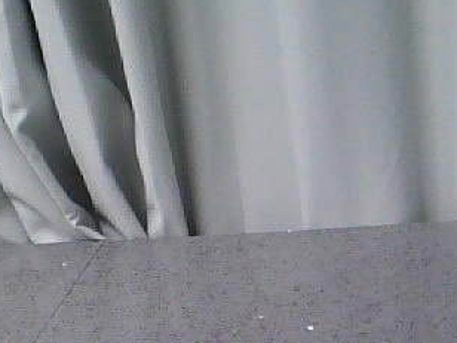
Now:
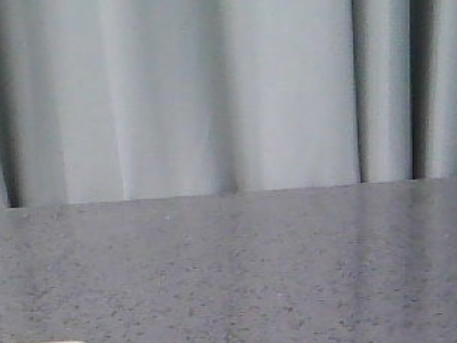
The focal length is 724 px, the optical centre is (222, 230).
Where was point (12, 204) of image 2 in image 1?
[191, 231]
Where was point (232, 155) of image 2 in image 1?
[422, 181]
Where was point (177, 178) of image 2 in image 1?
[360, 207]
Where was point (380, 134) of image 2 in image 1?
out of view
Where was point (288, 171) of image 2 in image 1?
out of view
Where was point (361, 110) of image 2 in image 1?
out of view
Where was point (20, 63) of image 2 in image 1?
[197, 90]
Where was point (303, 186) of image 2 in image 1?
out of view
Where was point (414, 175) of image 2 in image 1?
out of view
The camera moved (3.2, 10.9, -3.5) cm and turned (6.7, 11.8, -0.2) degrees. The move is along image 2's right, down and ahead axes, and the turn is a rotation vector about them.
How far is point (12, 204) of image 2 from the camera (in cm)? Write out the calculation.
Match in image 1: (191, 231)
Lens distortion: small
Corrected for the turn = (191, 231) rotated by (-6.7, -11.8, 0.2) degrees = (37, 317)
Disparity in y = 317 - 204 = 113 px
Pixels from centre = 317 - 230 = 87 px
Depth = (focal length · move down - pixels from centre · move ahead) / disparity = (724 · 10.9 - 87 · (-3.5)) / 113 = (7891.6 - (-304.5)) / 113 = 8196.1 / 113 = 72.5 cm
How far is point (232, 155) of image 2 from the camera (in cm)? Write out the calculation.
Match in image 1: (422, 181)
Lens distortion: small
Corrected for the turn = (422, 181) rotated by (-6.7, -11.8, 0.2) degrees = (268, 267)
Disparity in y = 267 - 155 = 112 px
Pixels from centre = 267 - 230 = 37 px
Depth = (focal length · move down - pixels from centre · move ahead) / disparity = (724 · 10.9 - 37 · (-3.5)) / 112 = (7891.6 - (-129.5)) / 112 = 8021.1 / 112 = 71.6 cm
